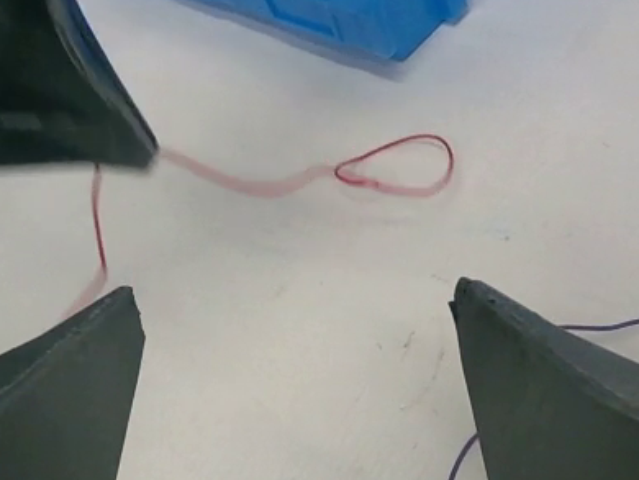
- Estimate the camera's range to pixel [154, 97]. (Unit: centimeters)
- Around 48.6 cm
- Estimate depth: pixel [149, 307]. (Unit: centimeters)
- Around 36.2 cm
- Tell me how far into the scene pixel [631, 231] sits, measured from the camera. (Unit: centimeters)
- Around 28.6 cm
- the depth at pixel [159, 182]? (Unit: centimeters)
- Around 42.4 cm
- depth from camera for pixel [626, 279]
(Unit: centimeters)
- Around 27.5 cm
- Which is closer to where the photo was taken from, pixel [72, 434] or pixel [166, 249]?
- Pixel [72, 434]
